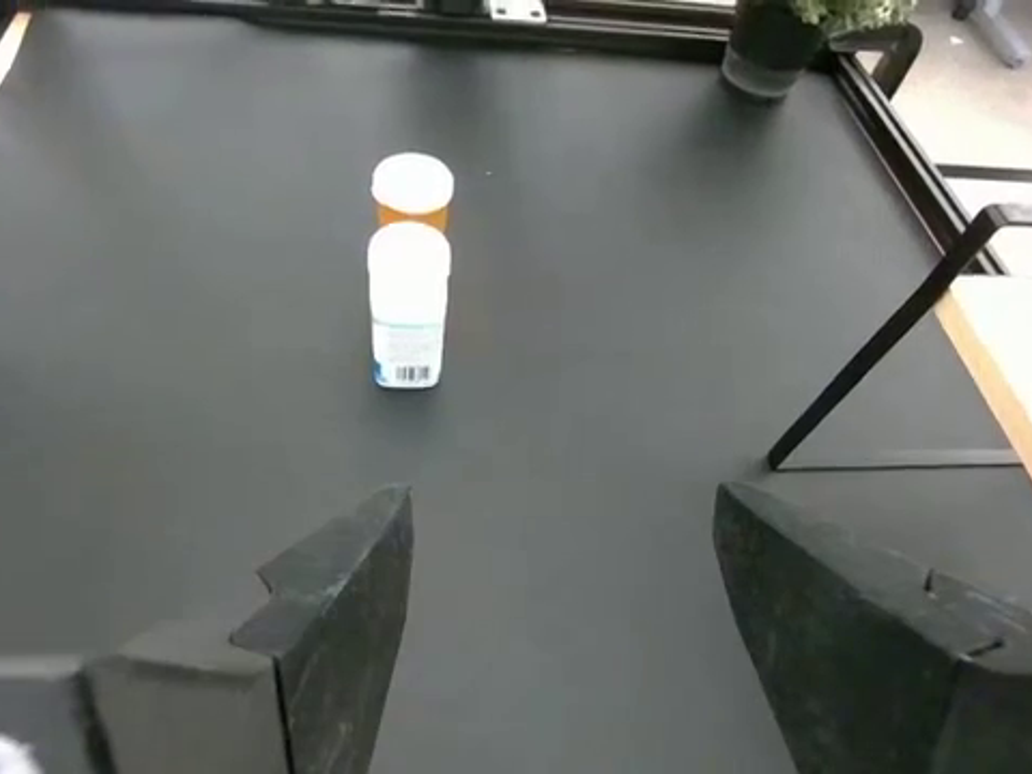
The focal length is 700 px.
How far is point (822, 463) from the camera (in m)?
0.396
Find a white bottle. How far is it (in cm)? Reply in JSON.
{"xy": [409, 248], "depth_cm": 33.6}
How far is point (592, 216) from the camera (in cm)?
49.8
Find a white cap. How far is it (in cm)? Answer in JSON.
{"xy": [413, 179], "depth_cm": 39.6}
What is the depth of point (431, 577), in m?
0.332
